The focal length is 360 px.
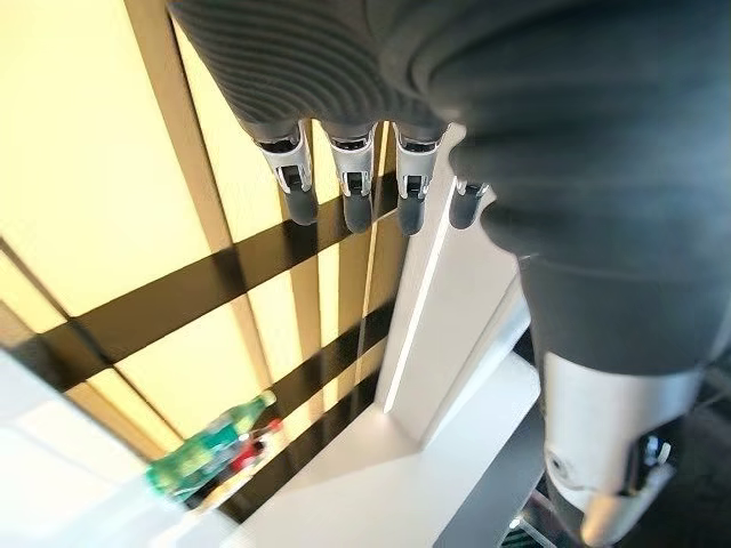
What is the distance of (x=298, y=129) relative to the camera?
106mm

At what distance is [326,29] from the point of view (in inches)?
2.58

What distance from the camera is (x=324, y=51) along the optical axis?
0.070m

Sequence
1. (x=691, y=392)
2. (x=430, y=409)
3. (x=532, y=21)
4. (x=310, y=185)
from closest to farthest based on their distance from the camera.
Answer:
(x=532, y=21)
(x=691, y=392)
(x=310, y=185)
(x=430, y=409)

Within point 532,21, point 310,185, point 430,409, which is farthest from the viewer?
point 430,409

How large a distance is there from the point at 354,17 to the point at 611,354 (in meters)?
0.079

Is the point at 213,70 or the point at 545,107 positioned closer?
the point at 545,107

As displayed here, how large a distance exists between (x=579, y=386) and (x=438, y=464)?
1.652 meters

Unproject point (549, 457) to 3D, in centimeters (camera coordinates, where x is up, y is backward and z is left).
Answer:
(-4.6, -10.2, -5.0)

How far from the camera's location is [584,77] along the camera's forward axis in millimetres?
50

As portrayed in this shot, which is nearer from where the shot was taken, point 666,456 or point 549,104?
point 549,104

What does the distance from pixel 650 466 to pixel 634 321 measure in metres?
0.044

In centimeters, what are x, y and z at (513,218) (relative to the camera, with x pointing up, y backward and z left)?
(1.5, -6.9, -2.7)

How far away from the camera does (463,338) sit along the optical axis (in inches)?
41.99

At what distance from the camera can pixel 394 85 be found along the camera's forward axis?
73 millimetres

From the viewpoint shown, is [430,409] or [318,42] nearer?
[318,42]

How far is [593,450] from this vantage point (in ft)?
0.287

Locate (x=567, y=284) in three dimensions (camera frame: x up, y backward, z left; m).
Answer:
(0.002, -0.069, -0.037)

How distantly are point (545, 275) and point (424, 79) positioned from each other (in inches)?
1.72

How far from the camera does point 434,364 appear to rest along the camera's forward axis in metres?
1.236

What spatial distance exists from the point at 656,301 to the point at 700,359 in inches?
0.64

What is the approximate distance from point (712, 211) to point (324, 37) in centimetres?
7.2

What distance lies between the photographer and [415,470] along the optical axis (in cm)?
153.4
